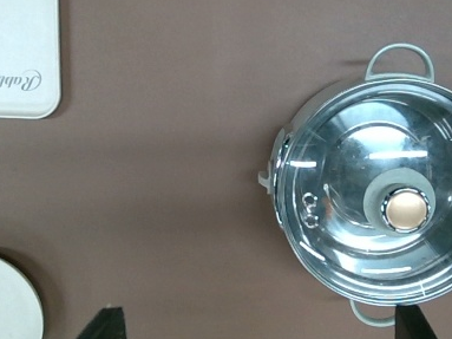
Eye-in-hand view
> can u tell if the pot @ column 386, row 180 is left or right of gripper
The lateral correction needed for the pot @ column 386, row 180 is to the right.
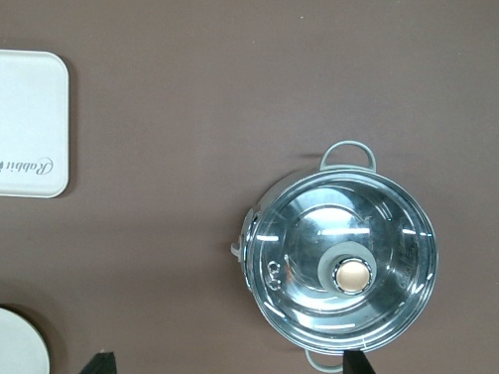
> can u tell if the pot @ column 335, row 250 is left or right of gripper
The lateral correction needed for the pot @ column 335, row 250 is to the right.
